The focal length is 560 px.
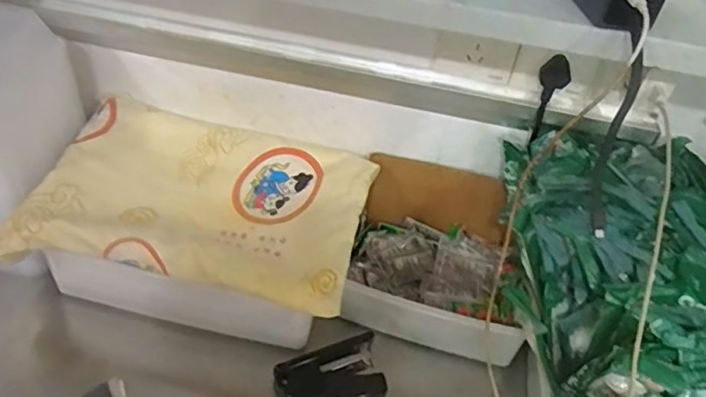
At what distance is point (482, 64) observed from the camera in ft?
2.035

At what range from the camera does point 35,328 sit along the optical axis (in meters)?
0.696

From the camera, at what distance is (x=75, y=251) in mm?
606

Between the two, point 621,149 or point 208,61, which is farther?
point 208,61

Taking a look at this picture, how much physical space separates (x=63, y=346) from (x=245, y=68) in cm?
41.2

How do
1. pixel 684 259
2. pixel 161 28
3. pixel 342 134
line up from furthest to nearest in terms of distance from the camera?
1. pixel 342 134
2. pixel 161 28
3. pixel 684 259

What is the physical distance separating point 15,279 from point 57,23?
12.75 inches

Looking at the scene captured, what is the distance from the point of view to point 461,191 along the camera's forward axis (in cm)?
74.4

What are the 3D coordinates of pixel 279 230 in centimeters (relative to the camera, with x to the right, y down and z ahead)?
(-8.5, 3.7, 65.3)

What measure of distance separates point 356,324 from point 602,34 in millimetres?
427

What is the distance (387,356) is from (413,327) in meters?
0.048

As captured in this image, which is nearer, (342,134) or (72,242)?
(72,242)

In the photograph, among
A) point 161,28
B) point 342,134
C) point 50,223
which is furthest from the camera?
point 342,134

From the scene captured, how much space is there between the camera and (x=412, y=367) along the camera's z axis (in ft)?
2.260

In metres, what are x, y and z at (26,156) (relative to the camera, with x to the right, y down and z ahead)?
(-0.382, -0.050, 0.646)

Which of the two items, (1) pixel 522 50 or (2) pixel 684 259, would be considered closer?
(2) pixel 684 259

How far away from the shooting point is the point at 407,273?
0.749 meters

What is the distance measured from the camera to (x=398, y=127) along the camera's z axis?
70.0 cm

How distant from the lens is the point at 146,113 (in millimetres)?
729

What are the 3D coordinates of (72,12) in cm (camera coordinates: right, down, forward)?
(-33.9, -22.5, 65.7)

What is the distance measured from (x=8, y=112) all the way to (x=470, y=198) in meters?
0.564

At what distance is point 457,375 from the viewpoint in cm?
69.4

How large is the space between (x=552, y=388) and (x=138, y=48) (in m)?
0.619
